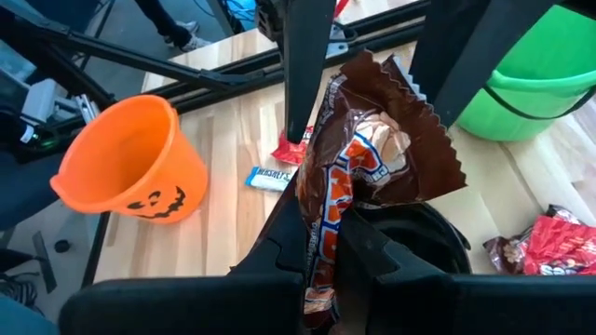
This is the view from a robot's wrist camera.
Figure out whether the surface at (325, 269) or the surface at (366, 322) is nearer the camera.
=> The surface at (366, 322).
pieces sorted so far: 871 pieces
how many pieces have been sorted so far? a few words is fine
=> 871 pieces
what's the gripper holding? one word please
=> candy
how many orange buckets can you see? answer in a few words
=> just one
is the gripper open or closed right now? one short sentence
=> it's partly closed, gripping an item.
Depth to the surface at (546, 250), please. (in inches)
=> About 11.1 inches.
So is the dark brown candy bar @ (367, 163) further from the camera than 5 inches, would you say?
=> Nope.
